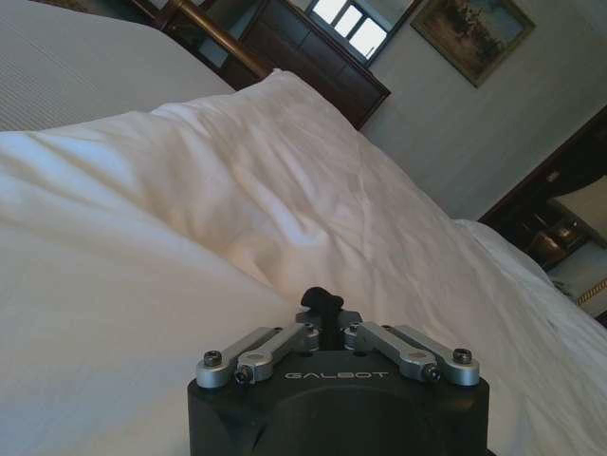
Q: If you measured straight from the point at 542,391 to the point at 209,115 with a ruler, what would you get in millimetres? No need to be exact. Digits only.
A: 631
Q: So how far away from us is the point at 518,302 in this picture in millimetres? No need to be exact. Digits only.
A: 932
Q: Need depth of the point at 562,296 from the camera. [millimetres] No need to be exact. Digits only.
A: 1271
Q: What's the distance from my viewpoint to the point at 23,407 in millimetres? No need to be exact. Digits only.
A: 129
